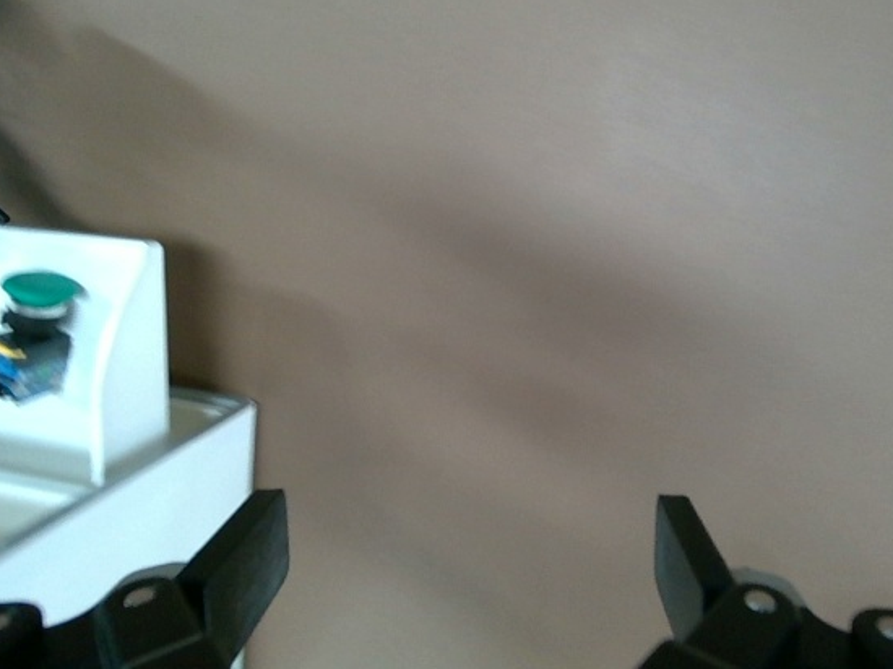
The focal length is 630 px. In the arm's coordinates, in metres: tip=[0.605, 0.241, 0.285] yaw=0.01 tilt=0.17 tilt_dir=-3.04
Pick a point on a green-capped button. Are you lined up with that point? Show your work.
Green-capped button: pixel (36, 288)
Spot straight below the gripper: (569, 312)
Gap right in the image ~ -0.339 m
Gap up in the image ~ 0.026 m
Image right, in the arm's axes = (cos(yaw), sin(yaw)) = (cos(0.01), sin(0.01)) = (1.000, 0.010)
Image up, in the arm's axes = (-sin(yaw), cos(yaw)) = (-0.010, 1.000)
Move = gap right * image right + gap up * image up = -0.339 * (1.000, 0.010) + 0.026 * (-0.010, 1.000) = (-0.339, 0.023) m
Goal = tip + move = (0.605, 0.241) + (-0.339, 0.023) = (0.266, 0.264) m
Distance to move = sqrt((-0.339)**2 + 0.023**2) = 0.340 m
Lined up (within 0.02 m)? 0.340 >= 0.02, so no
